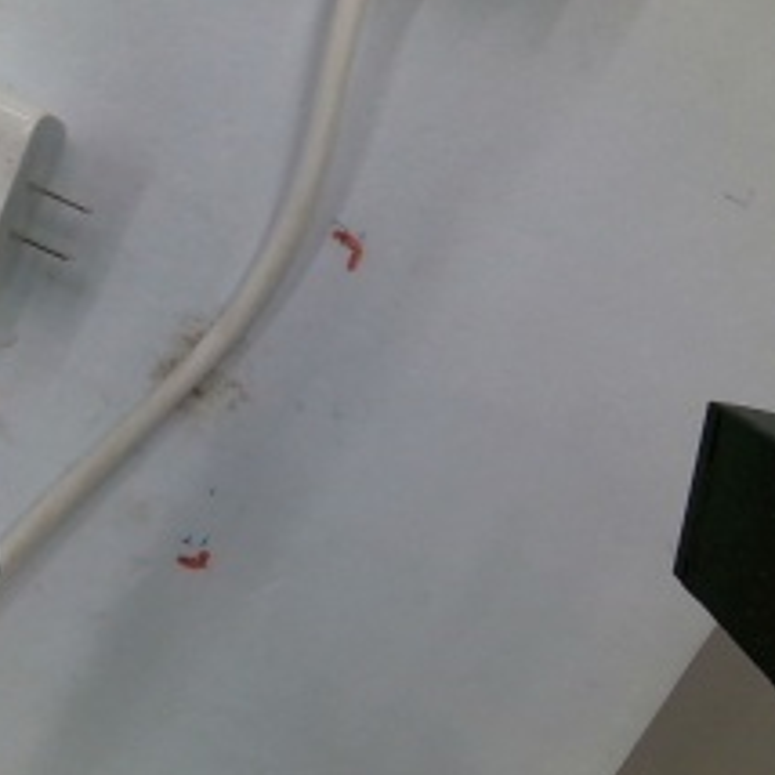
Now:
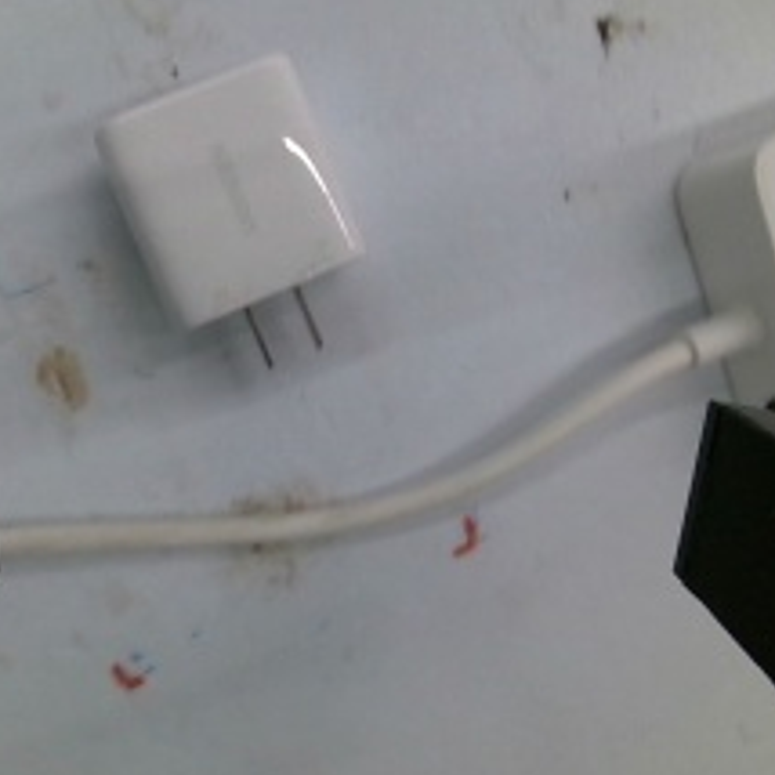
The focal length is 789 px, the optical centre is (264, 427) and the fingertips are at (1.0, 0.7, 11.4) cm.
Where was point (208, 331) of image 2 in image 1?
[21, 271]
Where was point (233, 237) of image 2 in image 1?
out of view
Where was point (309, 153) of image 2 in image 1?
out of view
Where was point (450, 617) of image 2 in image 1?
[392, 317]
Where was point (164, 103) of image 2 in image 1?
out of view
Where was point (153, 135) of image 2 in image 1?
out of view
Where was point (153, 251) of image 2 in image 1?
out of view
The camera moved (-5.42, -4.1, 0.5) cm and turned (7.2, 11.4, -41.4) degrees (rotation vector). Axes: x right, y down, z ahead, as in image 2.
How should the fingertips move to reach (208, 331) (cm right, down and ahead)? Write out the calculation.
Match in image 1: (21, 271)
Lens distortion: small
Without the rotation = (21, 271) rotated by (-7.2, -11.4, 41.4) degrees = (1, 177)
Parallax in x = 1 - 208 = -207 px
Pixels from centre = 1 - 264 = -263 px
Depth = (focal length * move right - pixels from centre * move ahead) / parallax = (789 * (-5.42) - (-263) * 0.5) / (-207) = (-4276.38 - (-131.5)) / (-207) = -4144.88 / (-207) = 20.0 cm
Right of the camera = (x - centre x) * depth / focal length = (208 - 264) * 20.0 / 789 = -1.4 cm
Down from the camera = (y - centre y) * depth / focal length = (331 - 427) * 20.0 / 789 = -2.4 cm
From the fingertips = (right, down, depth) - fingertips = (-1.4, -2.4, 20.0) - (1.0, 0.7, 11.4) = (-2.4, -3.1, 8.6) cm
Is that point where the fingertips would close? no
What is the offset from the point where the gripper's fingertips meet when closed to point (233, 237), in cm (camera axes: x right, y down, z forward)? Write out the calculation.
Match in image 1: out of view, so can't triangulate
Estimated depth ~ 17.1 cm
Right of the camera = (x - centre x) * depth / focal length = (233 - 264) * 17.1 / 789 = -0.7 cm
Down from the camera = (y - centre y) * depth / focal length = (237 - 427) * 17.1 / 789 = -4.1 cm
From the fingertips = (right, down, depth) - fingertips = (-0.7, -4.1, 17.1) - (1.0, 0.7, 11.4) = (-1.7, -4.8, 5.7) cm
Is that point where the fingertips would close? no
